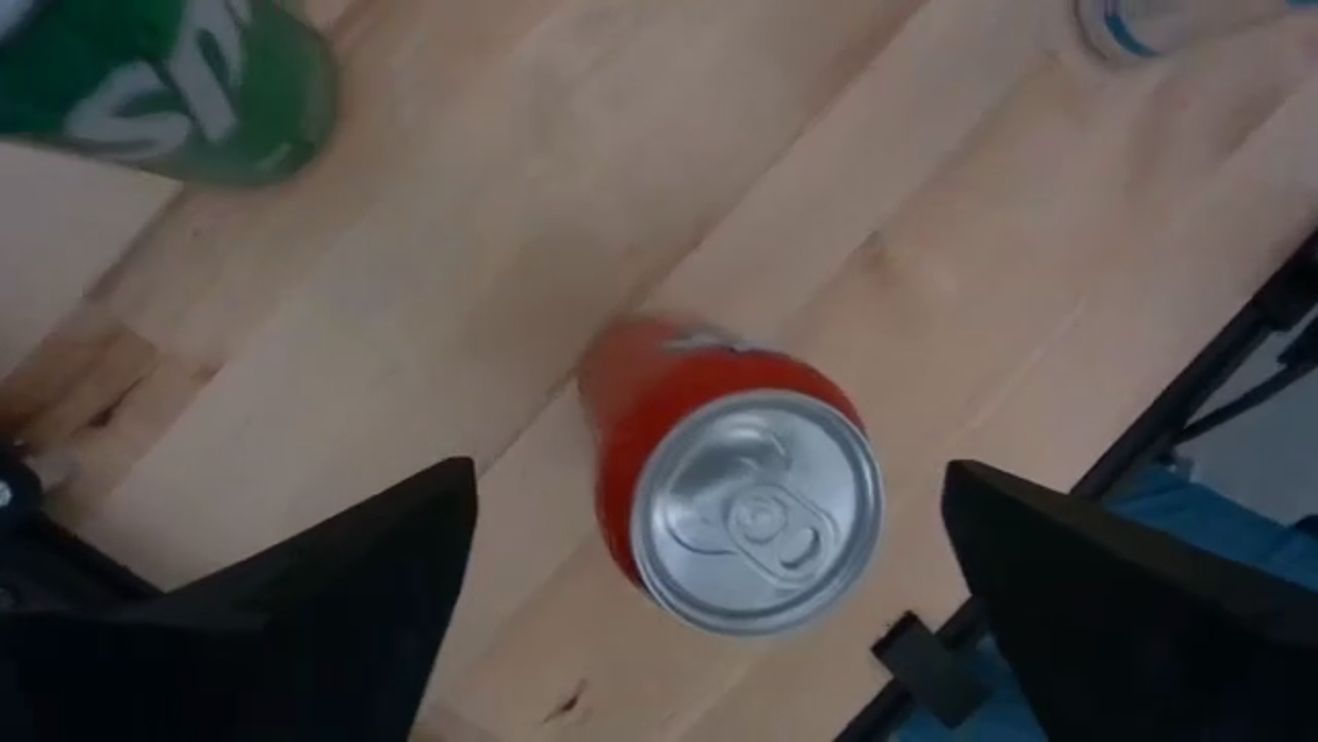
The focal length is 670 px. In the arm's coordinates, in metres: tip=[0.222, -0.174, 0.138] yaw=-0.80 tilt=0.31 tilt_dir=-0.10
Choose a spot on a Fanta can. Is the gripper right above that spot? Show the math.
Fanta can: at (725, 473)
Where the gripper would land: (685, 456)
Error right in the picture ≈ 0.009 m
Error up in the picture ≈ -0.004 m
Picture right, in the arm's axes = (cos(yaw), sin(yaw)) = (cos(-0.80), sin(-0.80)) = (0.697, -0.717)
Picture up, in the arm's axes = (-sin(yaw), cos(yaw)) = (0.717, 0.697)
Move = error right × picture right + error up × picture up = 0.009 × (0.697, -0.717) + (-0.004) × (0.717, 0.697) = (0.003, -0.009) m
Target = tip + move = (0.222, -0.174) + (0.003, -0.009) = (0.225, -0.183) m
Length of the move = √(0.003² + (-0.009)²) = 0.009 m
Lined up (within 0.02 m)? 0.009 < 0.02, so yes
